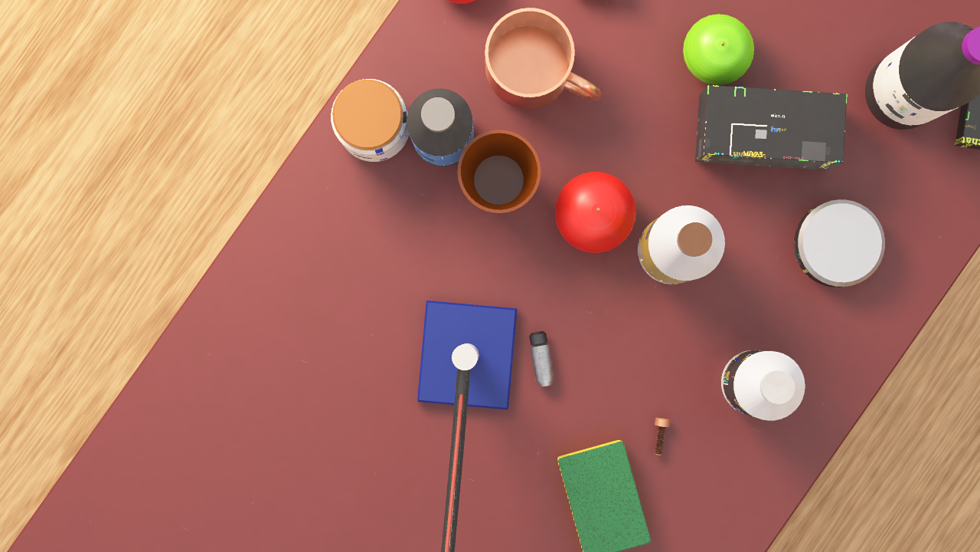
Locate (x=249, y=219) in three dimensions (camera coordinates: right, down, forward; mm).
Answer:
(-238, -56, 1803)

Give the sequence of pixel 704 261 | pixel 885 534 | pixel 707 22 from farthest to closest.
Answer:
pixel 885 534 > pixel 707 22 > pixel 704 261

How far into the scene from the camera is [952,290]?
2.42 meters

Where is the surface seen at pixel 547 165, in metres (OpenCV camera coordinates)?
(0.057, -0.110, 1.805)

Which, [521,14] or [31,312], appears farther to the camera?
[31,312]

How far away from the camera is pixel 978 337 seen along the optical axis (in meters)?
2.42

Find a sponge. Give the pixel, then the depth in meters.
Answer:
(604, 498), 1.763 meters

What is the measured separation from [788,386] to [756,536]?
21.8 centimetres

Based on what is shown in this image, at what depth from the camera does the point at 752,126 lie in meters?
1.73

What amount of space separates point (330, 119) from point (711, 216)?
1.326 feet

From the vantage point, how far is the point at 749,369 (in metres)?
1.68

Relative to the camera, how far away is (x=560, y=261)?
1802 millimetres

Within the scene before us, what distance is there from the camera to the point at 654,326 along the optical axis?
1.80 m

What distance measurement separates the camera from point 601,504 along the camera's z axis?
1.76 metres

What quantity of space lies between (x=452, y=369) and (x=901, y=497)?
88.2cm

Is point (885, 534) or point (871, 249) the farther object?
point (885, 534)

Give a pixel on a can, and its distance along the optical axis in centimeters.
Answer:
(839, 243), 176.7 centimeters

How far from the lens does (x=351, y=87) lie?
1.71m

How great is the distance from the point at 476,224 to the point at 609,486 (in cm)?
28.9
